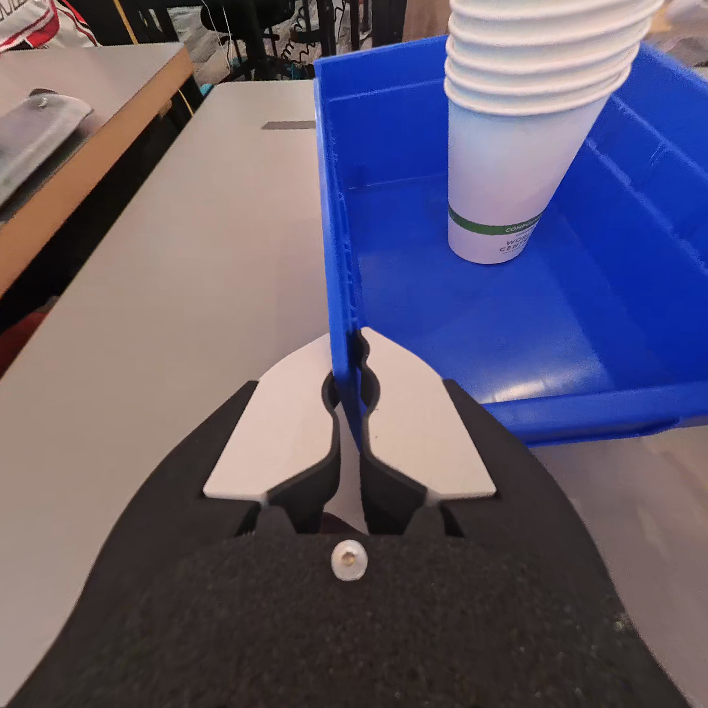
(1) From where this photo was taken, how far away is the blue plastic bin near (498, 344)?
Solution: That's 0.207 m.
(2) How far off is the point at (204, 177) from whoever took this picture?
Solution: The camera is 0.374 m from the point at (204, 177).
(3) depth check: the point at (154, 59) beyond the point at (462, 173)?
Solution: Yes.
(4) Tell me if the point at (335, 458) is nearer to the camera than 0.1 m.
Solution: Yes.
